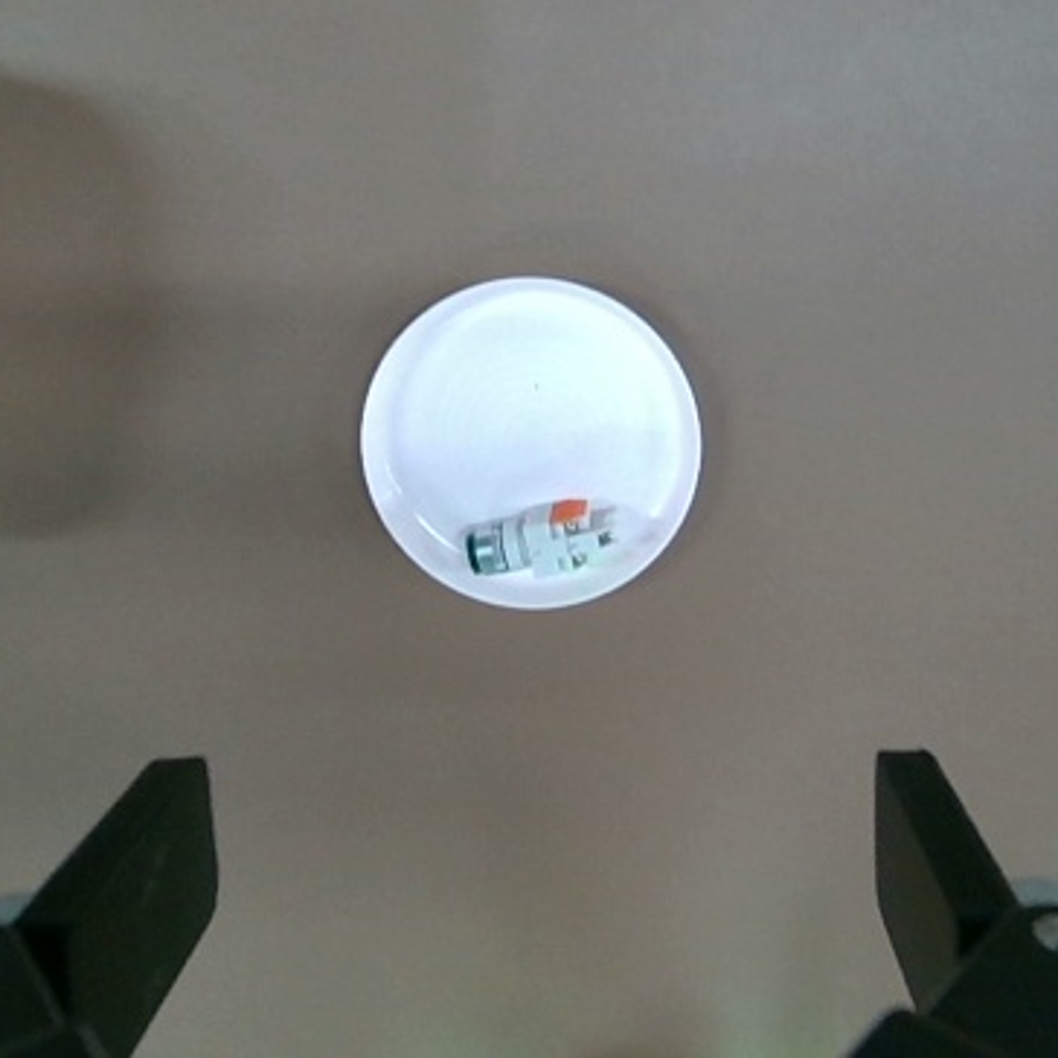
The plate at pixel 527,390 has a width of 18.5cm.
